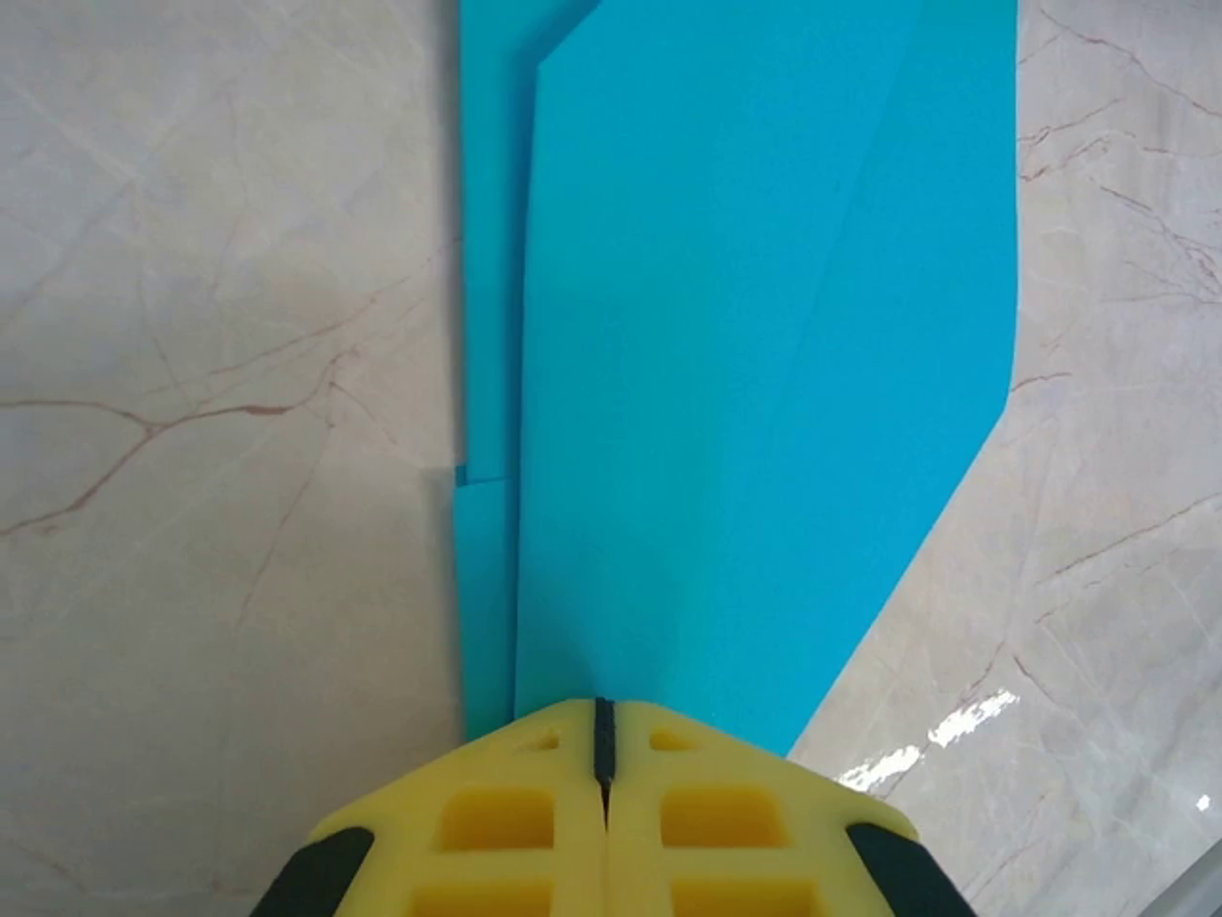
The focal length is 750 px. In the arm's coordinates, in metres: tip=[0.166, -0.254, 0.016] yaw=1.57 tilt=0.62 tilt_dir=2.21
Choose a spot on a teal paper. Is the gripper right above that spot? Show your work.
Teal paper: at (774, 249)
Where the gripper would land: (593, 734)
Error right in the picture ~ 0.025 m
Error up in the picture ~ 0.062 m
Picture right, in the arm's axes = (cos(yaw), sin(yaw)) = (cos(1.57), sin(1.57)) = (0.001, 1.000)
Picture up, in the arm's axes = (-sin(yaw), cos(yaw)) = (-1.000, 0.001)
Move = error right * picture right + error up * picture up = 0.025 * (0.001, 1.000) + 0.062 * (-1.000, 0.001) = (-0.062, 0.025) m
Goal = tip + move = (0.166, -0.254) + (-0.062, 0.025) = (0.104, -0.229) m
Length of the move = sqrt((-0.062)**2 + 0.025**2) = 0.067 m
Lined up (within 0.02 m)? 0.067 >= 0.02, so no
